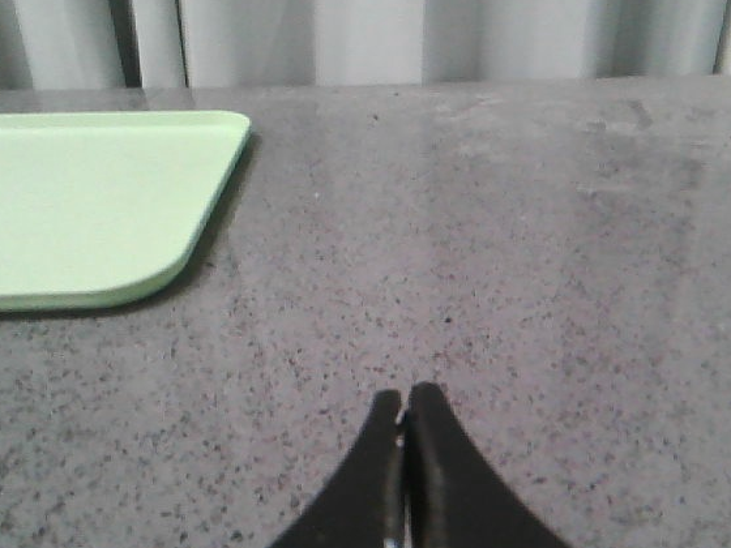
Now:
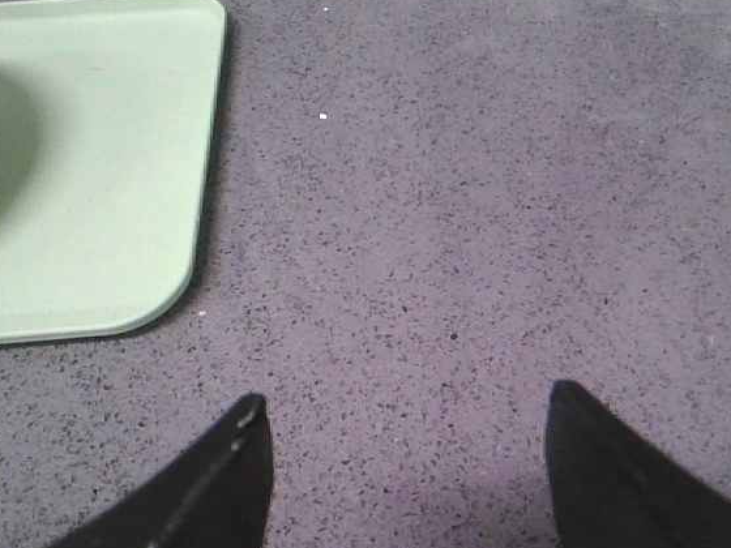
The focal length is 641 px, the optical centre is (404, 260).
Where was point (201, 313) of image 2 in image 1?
[187, 301]
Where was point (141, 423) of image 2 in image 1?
[102, 378]
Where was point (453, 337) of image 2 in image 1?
[448, 320]
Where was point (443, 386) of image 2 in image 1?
[436, 355]
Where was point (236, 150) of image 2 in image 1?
[245, 203]
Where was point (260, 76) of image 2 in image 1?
[275, 163]
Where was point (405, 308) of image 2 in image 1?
[398, 300]
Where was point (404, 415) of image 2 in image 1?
[392, 376]
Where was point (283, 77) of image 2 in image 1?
[296, 164]
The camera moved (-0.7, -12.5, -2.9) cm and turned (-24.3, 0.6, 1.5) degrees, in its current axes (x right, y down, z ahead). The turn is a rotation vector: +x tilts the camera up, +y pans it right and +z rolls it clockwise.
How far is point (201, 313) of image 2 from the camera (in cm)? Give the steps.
In image 1: (187, 301)
Lens distortion: small
With the camera's turn undone = (187, 301) rotated by (24.3, -0.6, -1.5) degrees = (163, 25)
Parallax in y = 25 − 313 = -288 px
Pixels from centre = 25 − 260 = -235 px
Depth = (focal length × move down − pixels from centre × move ahead) / parallax = (641 × (-12.5) − (-235) × (-2.9)) / (-288) = (-8012.5 − 681.5) / (-288) = -8694 / (-288) = 30.2 cm
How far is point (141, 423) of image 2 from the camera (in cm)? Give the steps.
In image 1: (102, 378)
Lens distortion: small
With the camera's turn undone = (102, 378) rotated by (24.3, -0.6, -1.5) degrees = (90, 110)
Parallax in y = 110 − 423 = -313 px
Pixels from centre = 110 − 260 = -150 px
Depth = (focal length × move down − pixels from centre × move ahead) / parallax = (641 × (-12.5) − (-150) × (-2.9)) / (-313) = (-8012.5 − 435) / (-313) = -8447.5 / (-313) = 27.0 cm
